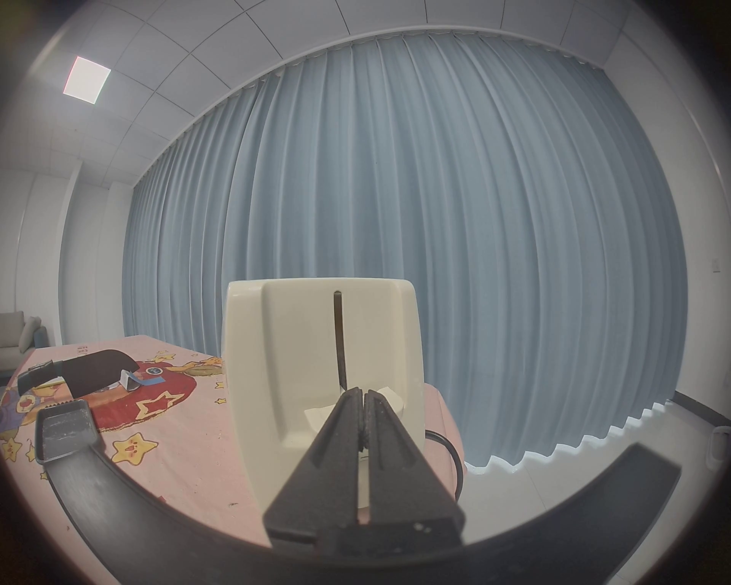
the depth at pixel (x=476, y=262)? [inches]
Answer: 27 in
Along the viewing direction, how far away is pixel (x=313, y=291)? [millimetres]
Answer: 97 mm
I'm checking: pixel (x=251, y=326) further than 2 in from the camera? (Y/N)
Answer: Y
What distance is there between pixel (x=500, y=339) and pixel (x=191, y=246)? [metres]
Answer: 1.94 m
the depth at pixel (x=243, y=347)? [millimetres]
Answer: 78 mm
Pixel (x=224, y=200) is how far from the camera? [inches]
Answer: 41 in
